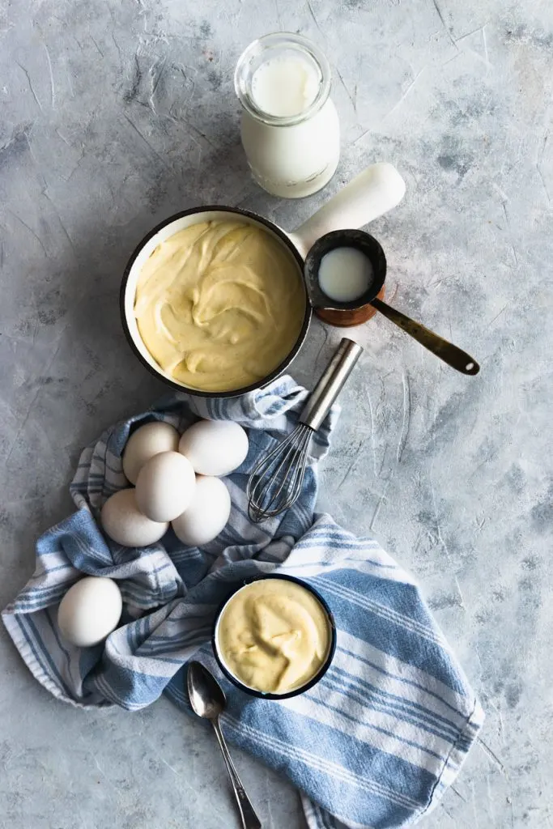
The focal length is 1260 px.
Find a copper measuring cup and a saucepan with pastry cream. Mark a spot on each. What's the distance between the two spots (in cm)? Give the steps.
Copper measuring cup: pixel (373, 299), depth ≈ 92.8 cm
Saucepan with pastry cream: pixel (235, 289), depth ≈ 93.6 cm
Gap in the image plane ≈ 10.3 cm
Depth gap = 93.6 - 92.8 = 0.8 cm
Total distance = √(gap in the image plane² + depth gap²) = √(10.3² + 0.8²) = 10.3 cm
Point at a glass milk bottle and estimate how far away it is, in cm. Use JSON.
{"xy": [287, 115], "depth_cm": 90.5}
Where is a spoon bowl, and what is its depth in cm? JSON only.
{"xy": [205, 692], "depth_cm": 97.0}
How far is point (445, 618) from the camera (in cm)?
98.5
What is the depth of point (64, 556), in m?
0.981
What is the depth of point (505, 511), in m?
0.988
